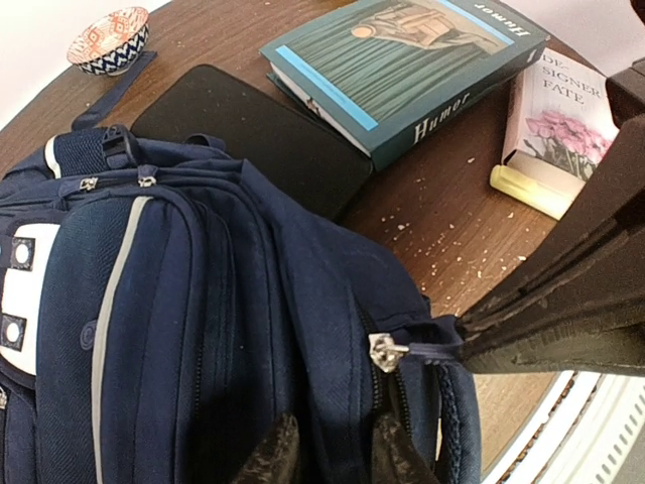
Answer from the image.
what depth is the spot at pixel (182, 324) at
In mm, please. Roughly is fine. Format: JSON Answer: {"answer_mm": 112}
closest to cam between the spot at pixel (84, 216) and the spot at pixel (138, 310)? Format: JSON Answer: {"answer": "spot at pixel (138, 310)"}
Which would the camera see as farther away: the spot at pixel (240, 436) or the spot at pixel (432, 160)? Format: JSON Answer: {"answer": "spot at pixel (432, 160)"}
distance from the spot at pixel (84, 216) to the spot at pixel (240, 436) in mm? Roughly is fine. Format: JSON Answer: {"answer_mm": 128}
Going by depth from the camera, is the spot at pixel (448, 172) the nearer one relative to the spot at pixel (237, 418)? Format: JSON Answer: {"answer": false}
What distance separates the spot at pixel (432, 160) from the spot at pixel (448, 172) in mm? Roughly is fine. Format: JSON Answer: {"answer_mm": 19}
